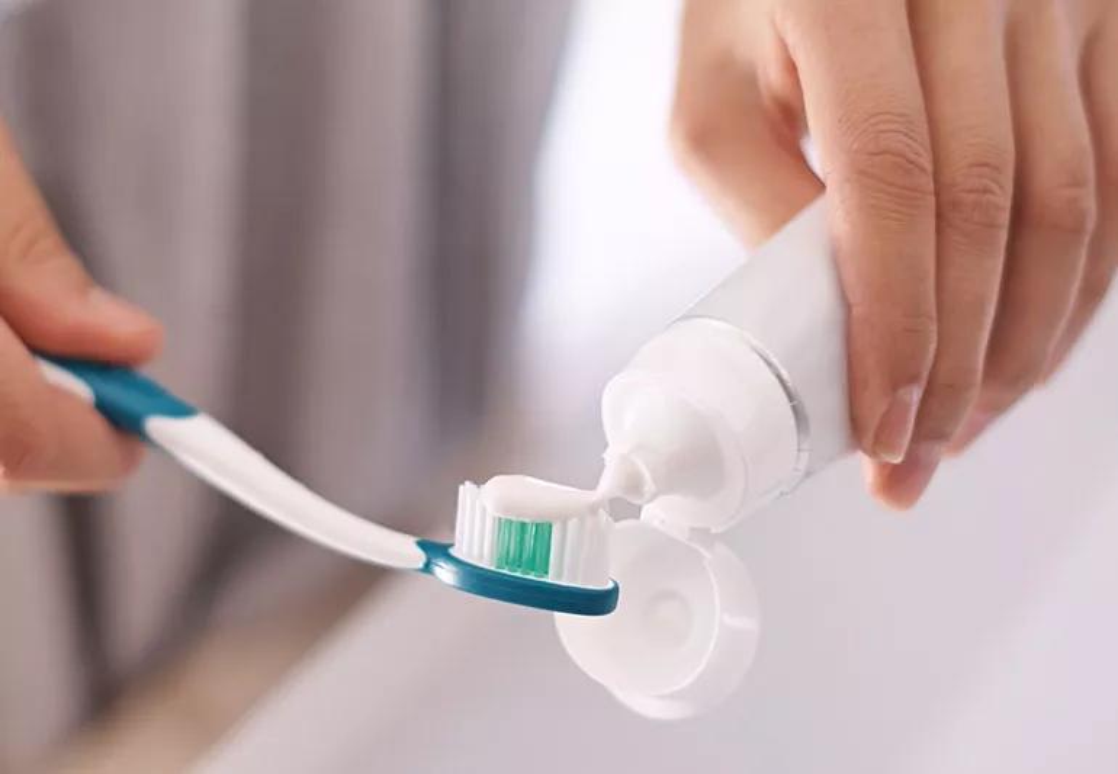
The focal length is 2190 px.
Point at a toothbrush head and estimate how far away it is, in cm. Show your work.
Position in the image: (529, 546)
Opposite edges: (420, 540), (607, 564)
Span in pixels = √((607 − 420)² + (564 − 540)²) = 189 px
Real span ≈ 3.0 cm
Depth = focal length × real span ÷ span in pixels = 2190 × 3.0 ÷ 189 = 34.8 cm
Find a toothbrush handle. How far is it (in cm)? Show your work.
Position in the image: (227, 462)
Opposite edges: (41, 355), (421, 567)
Span in pixels = √((421 − 41)² + (567 − 355)²) = 435 px
Real span ≈ 7.9 cm
Depth = focal length × real span ÷ span in pixels = 2190 × 7.9 ÷ 435 = 39.8 cm
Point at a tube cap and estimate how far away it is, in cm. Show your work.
Position in the image: (668, 625)
Opposite edges: (636, 710), (699, 545)
Span in pixels = √((699 − 636)² + (710 − 545)²) = 177 px
Real span ≈ 3.0 cm
Depth = focal length × real span ÷ span in pixels = 2190 × 3.0 ÷ 177 = 37.1 cm
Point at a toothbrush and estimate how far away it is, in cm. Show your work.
Position in the image: (350, 529)
Opposite edges: (41, 368), (616, 603)
Span in pixels = √((616 − 41)² + (603 − 368)²) = 621 px
Real span ≈ 10.8 cm
Depth = focal length × real span ÷ span in pixels = 2190 × 10.8 ÷ 621 = 38.1 cm
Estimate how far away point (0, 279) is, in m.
0.41
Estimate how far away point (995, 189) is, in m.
0.37
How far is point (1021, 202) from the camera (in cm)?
38.5
